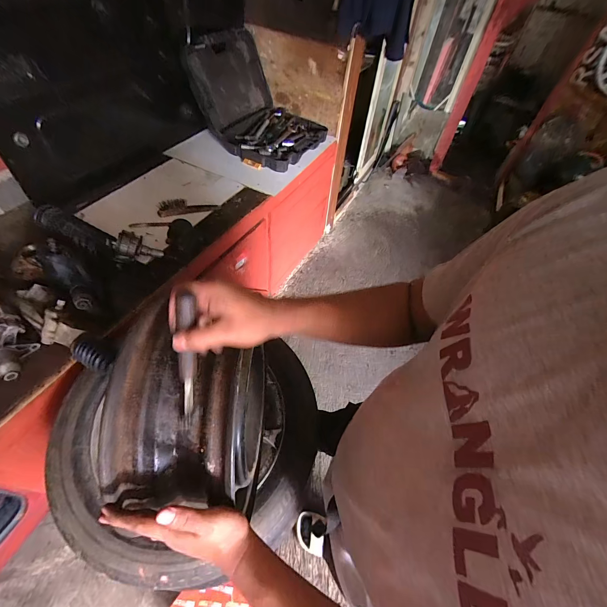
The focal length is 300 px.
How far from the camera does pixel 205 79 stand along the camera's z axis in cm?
123.4

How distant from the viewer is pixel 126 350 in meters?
0.39

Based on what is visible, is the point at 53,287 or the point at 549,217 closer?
the point at 549,217

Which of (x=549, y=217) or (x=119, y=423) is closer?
(x=549, y=217)

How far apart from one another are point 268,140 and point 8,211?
3.171ft

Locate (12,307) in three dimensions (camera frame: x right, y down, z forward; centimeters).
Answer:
(-69.0, 1.0, 71.1)

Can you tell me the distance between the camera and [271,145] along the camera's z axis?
1.30 m

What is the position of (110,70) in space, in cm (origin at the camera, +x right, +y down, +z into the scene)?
(-64.9, -78.2, 100.5)

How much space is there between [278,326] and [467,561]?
0.24 meters

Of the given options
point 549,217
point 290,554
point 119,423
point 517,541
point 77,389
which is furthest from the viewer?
point 290,554

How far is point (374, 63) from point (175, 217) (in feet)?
5.19

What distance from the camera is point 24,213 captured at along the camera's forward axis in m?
0.95

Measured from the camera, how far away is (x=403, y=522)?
25.2 centimetres

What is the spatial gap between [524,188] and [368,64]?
4.237ft

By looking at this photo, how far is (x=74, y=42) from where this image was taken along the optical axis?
2.973ft

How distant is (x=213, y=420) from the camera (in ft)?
1.20

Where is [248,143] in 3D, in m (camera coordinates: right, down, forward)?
(-0.234, -0.679, 1.272)

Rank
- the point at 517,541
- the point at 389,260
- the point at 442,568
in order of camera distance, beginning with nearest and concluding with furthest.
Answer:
the point at 517,541 → the point at 442,568 → the point at 389,260

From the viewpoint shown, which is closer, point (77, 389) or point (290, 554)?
point (77, 389)

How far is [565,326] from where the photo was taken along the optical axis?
7.34 inches

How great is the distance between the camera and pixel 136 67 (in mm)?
1047

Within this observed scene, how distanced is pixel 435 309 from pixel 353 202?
6.757 ft

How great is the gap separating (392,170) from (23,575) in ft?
9.79
